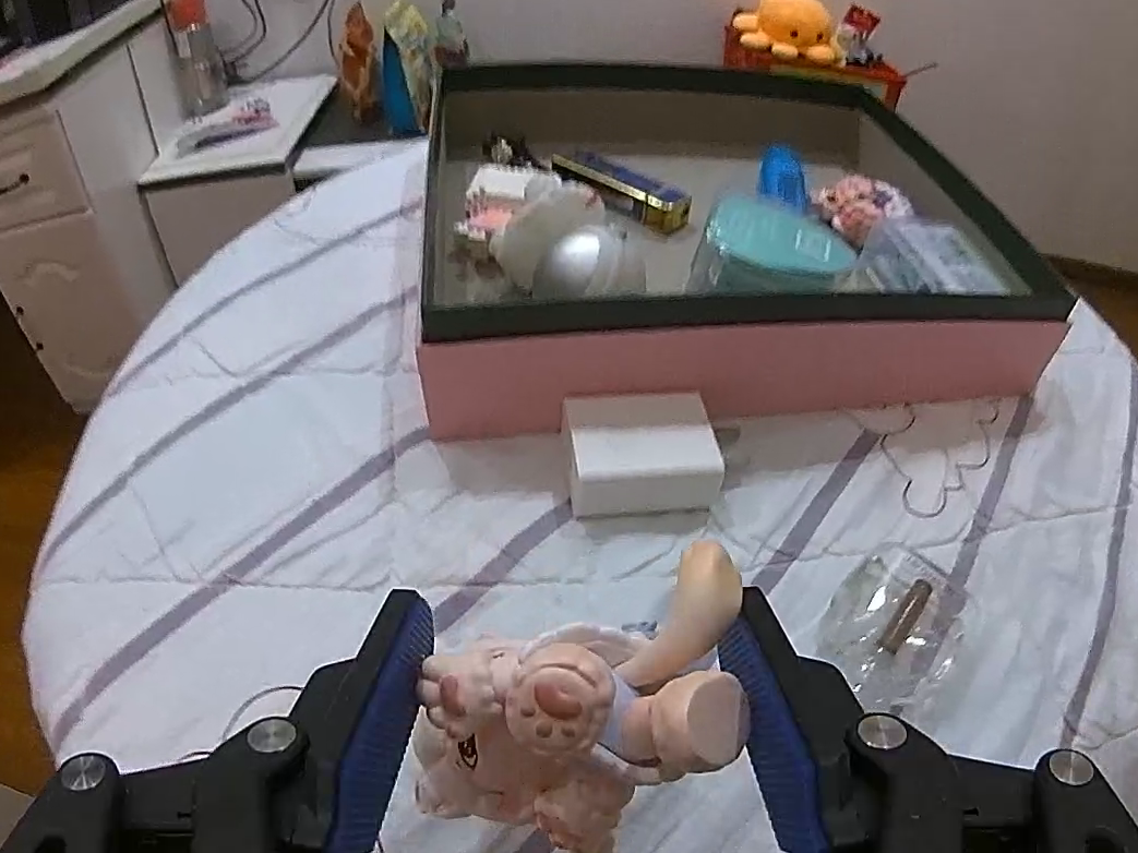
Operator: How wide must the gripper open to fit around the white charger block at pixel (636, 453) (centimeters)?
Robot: About 5.0 cm.
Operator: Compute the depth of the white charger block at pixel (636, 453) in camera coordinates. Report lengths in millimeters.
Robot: About 218 mm.
